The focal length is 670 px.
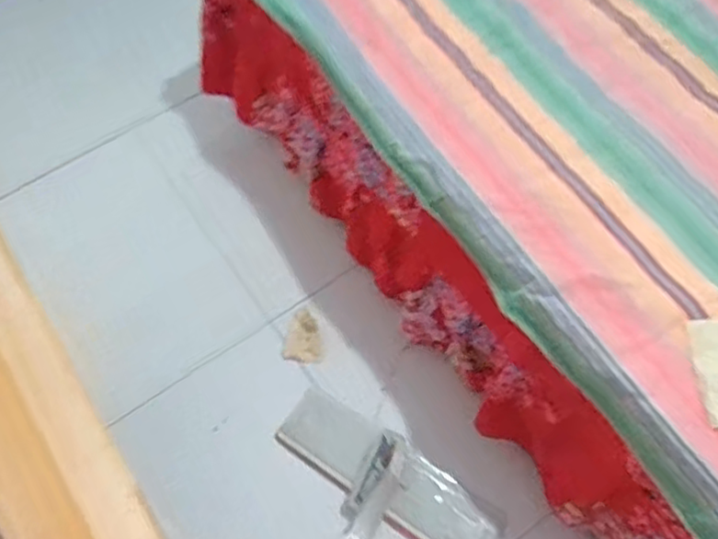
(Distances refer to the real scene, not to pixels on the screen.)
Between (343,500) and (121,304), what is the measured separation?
59.8cm

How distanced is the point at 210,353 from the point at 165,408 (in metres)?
0.134

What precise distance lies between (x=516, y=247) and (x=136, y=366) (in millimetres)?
787

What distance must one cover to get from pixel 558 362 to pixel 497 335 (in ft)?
0.461

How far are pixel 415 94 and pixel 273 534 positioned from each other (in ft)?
2.681

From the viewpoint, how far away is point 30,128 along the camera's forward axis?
1.789m

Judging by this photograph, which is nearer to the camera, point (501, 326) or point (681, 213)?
point (681, 213)

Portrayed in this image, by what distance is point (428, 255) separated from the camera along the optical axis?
1067 millimetres

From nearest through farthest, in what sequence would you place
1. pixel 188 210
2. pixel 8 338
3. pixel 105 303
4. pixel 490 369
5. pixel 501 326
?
pixel 8 338 → pixel 501 326 → pixel 490 369 → pixel 105 303 → pixel 188 210

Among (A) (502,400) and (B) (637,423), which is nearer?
(B) (637,423)

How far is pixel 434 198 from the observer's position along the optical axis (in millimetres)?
955

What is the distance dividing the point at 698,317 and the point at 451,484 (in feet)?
1.850

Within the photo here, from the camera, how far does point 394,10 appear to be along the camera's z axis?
3.525 feet

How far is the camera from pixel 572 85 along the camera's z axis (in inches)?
38.64

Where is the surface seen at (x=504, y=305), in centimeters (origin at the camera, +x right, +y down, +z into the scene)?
(20.0, 5.0, 91.5)

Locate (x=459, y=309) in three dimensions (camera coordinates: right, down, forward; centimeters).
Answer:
(16.2, 6.5, 107.4)

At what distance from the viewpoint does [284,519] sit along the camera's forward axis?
4.014ft

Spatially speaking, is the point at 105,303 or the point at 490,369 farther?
the point at 105,303

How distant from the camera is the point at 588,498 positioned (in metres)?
1.008

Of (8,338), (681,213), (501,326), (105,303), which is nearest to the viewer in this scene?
(8,338)

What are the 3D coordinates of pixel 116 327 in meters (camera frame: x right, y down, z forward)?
(-0.485, 0.117, 1.330)

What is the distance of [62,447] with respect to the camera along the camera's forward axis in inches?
27.92

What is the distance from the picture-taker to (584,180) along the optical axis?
3.004 feet
